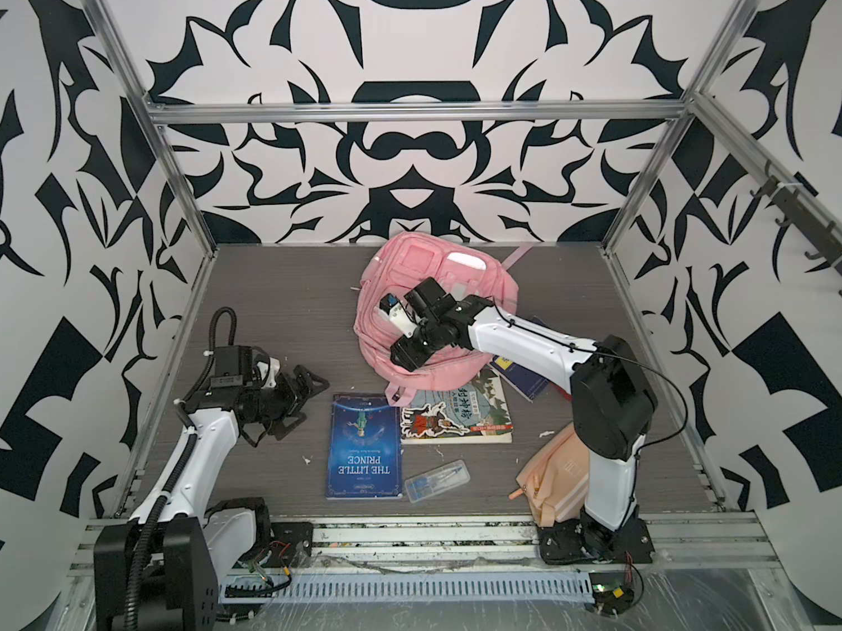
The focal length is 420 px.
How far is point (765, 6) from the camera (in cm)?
77.8
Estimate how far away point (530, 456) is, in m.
0.850
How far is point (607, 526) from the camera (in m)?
0.633
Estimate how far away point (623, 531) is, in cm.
64.4
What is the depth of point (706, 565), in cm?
73.5
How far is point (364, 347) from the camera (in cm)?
96.9
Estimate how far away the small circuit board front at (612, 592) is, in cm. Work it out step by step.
Edge pixels: (592, 592), (633, 592)
Physical size ≈ 6.6 cm
Size in pixels = 633 − 592 = 41 px
Depth = focal length × physical size / size in pixels = 420 × 6.6 / 41 = 67.6 cm
